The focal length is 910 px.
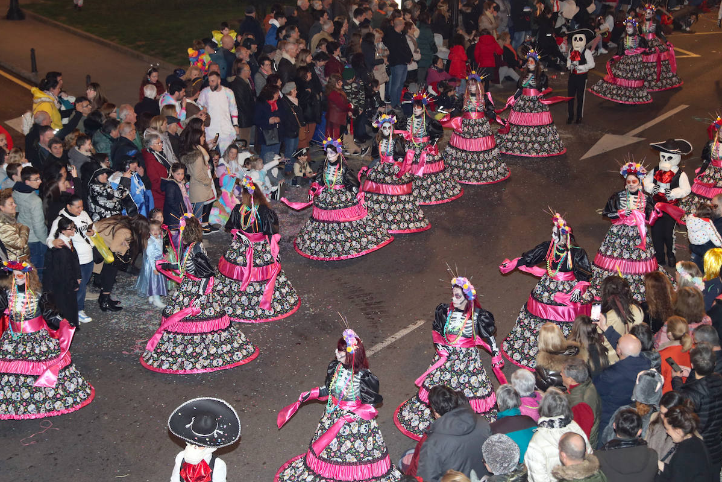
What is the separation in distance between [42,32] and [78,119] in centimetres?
1440

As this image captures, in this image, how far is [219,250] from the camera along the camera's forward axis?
13933 mm

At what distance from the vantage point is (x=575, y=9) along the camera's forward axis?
2500 cm

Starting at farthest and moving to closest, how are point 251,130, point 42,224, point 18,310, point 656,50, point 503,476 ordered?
point 656,50
point 251,130
point 42,224
point 18,310
point 503,476

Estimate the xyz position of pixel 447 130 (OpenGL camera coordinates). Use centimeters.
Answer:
(188, 241, -1978)

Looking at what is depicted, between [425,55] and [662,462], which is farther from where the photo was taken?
[425,55]

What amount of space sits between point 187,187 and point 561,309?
6.17m

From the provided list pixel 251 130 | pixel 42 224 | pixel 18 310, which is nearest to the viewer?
pixel 18 310

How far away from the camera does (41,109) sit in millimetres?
14449

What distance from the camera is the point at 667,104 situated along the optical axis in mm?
21285

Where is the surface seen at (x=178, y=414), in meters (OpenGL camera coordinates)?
(-1.42, -1.35, -7.08)

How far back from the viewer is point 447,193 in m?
16.0

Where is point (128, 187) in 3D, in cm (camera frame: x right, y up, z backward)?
(-330, 76, -1282)

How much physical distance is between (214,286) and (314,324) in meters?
1.47

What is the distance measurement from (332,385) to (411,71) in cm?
1339

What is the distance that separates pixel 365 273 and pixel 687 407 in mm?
6520

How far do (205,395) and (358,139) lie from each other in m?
8.74

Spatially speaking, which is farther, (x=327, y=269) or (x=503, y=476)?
(x=327, y=269)

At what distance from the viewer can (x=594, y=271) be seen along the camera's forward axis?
1200 centimetres

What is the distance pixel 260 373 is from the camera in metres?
10.8

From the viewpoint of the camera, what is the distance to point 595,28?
25.2 m

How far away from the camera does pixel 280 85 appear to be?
52.7ft

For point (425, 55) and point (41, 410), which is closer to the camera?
point (41, 410)
